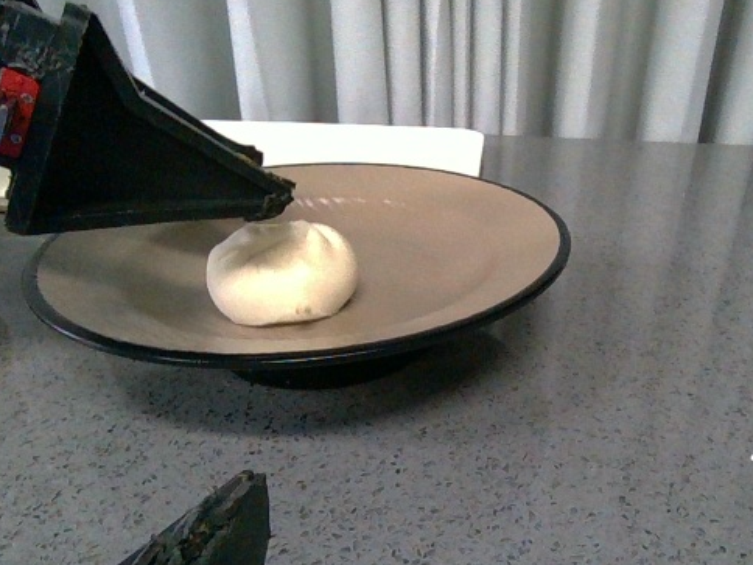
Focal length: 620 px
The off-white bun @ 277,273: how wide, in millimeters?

approximately 41mm

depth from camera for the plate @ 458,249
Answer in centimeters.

approximately 30.9cm

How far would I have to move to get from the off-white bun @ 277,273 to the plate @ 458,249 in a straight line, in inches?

approximately 4.1in

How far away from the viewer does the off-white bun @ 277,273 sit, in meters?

approximately 0.234m

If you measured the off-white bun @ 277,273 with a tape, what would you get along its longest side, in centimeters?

approximately 5.9cm

